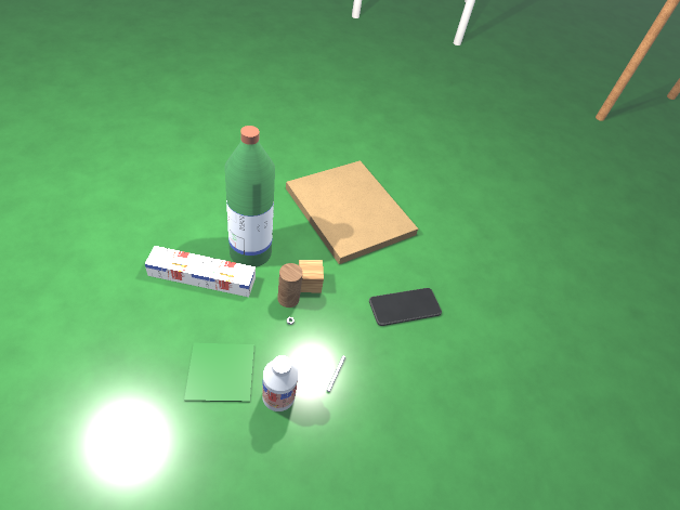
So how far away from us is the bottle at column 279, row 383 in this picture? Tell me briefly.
I'd estimate 78.9 centimeters.
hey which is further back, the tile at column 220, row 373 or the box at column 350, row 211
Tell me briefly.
The farther one is the box.
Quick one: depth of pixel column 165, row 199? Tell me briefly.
112.9 centimeters.
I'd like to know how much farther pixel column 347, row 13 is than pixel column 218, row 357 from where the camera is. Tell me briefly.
It's 93.1 centimeters deeper.
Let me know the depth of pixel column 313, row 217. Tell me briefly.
I'd estimate 112.3 centimeters.
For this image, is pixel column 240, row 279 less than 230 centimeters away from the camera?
yes
